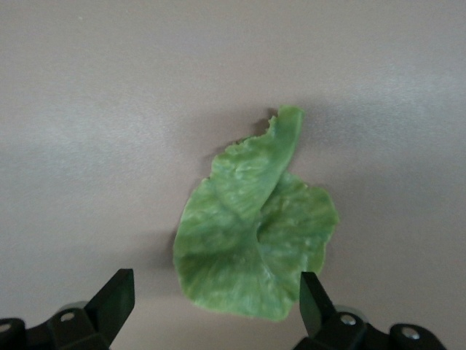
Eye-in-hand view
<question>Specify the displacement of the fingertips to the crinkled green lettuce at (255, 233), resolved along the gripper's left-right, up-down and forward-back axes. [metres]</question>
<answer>0.02 m to the right, 0.02 m up, 0.03 m forward</answer>
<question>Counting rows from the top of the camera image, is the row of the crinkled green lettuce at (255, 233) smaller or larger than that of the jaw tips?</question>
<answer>smaller</answer>
